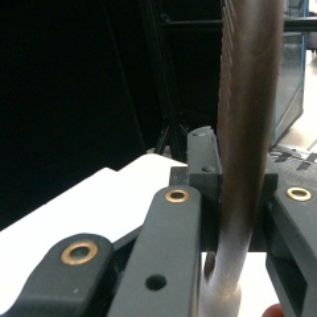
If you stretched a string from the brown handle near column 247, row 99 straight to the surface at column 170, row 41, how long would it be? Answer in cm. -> Approximately 140.2 centimetres.
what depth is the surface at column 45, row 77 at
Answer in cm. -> About 112.0 centimetres.
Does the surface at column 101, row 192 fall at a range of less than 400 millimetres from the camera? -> nope
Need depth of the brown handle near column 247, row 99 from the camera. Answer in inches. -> The camera is 2.2 inches from the brown handle near column 247, row 99.
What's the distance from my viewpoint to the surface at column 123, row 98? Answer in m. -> Roughly 1.364 metres from the viewpoint.
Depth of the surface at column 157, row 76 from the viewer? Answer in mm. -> The camera is 1417 millimetres from the surface at column 157, row 76.
